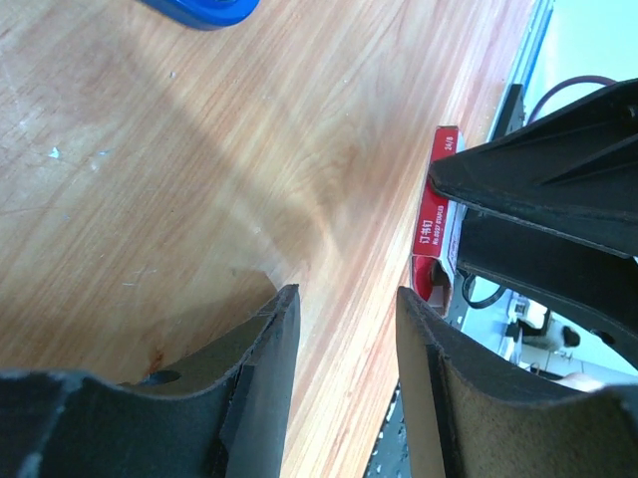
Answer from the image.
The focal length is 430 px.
* **the spot at pixel column 517, row 273 z-depth (centimetres):** 17.5
* **viewer distance to the box at column 437, row 234 (centimetres):** 14.4
* **the spot at pixel column 199, row 376 depth estimate (centimetres):** 7.4
* **nearer the camera, the spot at pixel column 218, row 122 or the spot at pixel column 383, row 327:** spot at pixel column 218, row 122
* **camera proximity the spot at pixel column 102, row 154 vs the spot at pixel column 441, row 177:** spot at pixel column 102, row 154
* **depth at the spot at pixel column 608, row 26 (centimetres):** 51.8
